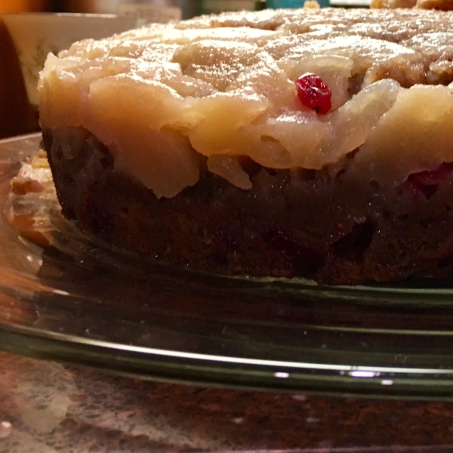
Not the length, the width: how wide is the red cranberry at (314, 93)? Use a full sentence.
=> The real width of the red cranberry at (314, 93) is roughly 0.8 cm.
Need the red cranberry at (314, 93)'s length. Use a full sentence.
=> The span of the red cranberry at (314, 93) along its longest direction is 1.2 cm.
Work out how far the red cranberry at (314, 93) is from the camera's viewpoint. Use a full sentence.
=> The red cranberry at (314, 93) has a depth from the camera of 23.7 cm.
